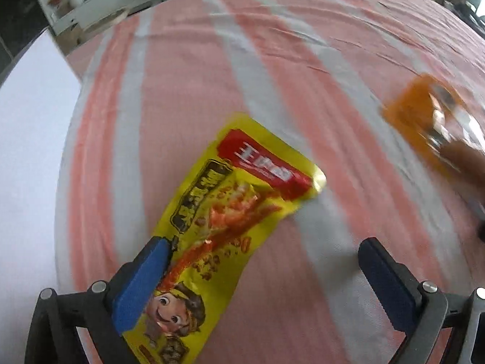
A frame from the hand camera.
The length of the red label seen at (243, 150) is about 5.1 centimetres.
The width across the red label seen at (243, 150) works out to 1.4 centimetres.
In camera coordinates, the yellow pack seen at (249, 179) has a depth of 10.8 centimetres.
